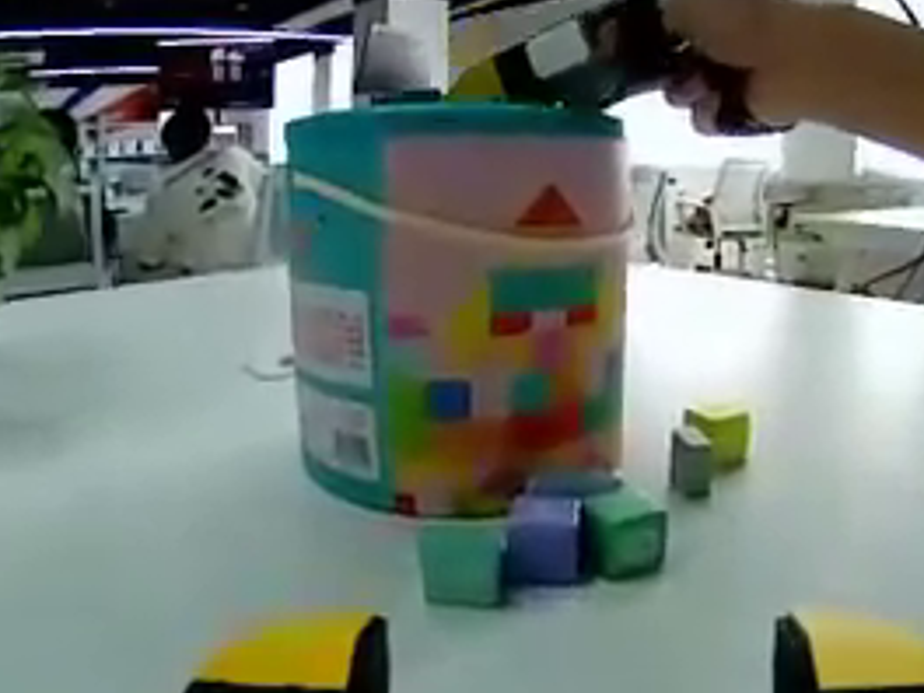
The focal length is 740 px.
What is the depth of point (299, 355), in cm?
37.9
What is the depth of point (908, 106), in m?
0.30
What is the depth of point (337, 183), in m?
0.34
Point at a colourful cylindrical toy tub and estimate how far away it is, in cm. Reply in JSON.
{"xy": [456, 229], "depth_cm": 33.1}
